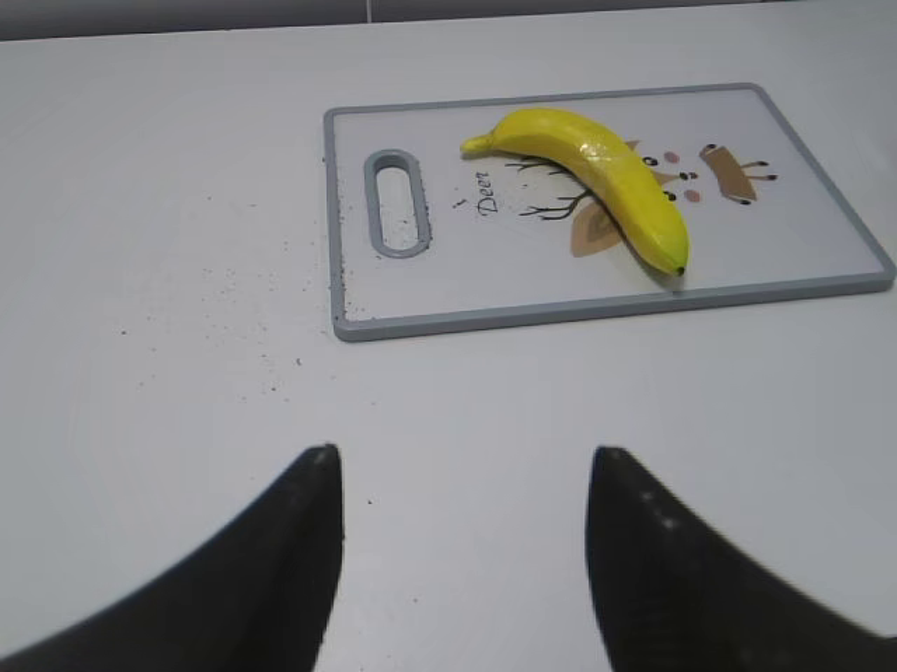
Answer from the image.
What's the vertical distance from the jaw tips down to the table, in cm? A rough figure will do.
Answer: 22
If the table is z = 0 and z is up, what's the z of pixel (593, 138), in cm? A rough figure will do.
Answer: 4
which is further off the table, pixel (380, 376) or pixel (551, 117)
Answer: pixel (551, 117)
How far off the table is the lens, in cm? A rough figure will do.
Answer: 33
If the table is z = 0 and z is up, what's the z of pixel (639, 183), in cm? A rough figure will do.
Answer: 3
